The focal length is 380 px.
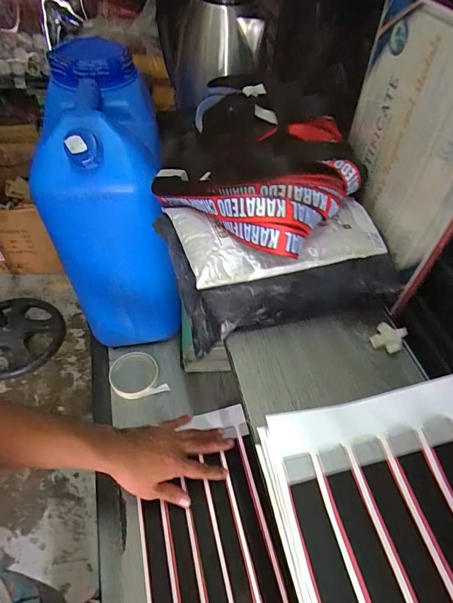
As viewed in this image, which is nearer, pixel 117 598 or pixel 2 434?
pixel 2 434

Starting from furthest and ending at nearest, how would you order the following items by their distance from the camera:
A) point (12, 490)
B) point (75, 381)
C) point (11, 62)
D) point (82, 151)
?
point (11, 62) → point (75, 381) → point (12, 490) → point (82, 151)

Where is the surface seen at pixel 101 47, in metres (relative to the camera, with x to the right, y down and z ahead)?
(-0.188, -0.384, 0.605)

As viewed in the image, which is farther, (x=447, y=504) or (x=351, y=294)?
(x=351, y=294)

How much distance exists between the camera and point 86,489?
1344 millimetres

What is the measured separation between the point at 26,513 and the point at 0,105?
208.1 cm

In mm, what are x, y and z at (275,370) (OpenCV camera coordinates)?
(53, 75, 410)

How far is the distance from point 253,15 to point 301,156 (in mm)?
254

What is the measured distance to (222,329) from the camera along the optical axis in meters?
0.421

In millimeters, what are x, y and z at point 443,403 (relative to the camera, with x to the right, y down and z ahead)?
(202, 96, 344)

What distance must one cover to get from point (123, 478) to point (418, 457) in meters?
0.365

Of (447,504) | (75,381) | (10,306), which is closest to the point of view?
(447,504)

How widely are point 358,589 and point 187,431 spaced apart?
342 mm

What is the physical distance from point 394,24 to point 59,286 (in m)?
1.917

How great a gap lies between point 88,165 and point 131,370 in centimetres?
39.2

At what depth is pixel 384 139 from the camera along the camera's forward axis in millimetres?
440

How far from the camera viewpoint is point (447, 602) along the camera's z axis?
278mm

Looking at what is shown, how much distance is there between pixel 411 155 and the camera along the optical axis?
400mm

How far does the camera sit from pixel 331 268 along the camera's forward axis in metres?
0.389

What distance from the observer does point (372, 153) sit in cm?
46.5

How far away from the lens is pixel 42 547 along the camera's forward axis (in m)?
1.216

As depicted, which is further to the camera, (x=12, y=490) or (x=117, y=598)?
(x=12, y=490)

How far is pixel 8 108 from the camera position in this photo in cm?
221.8
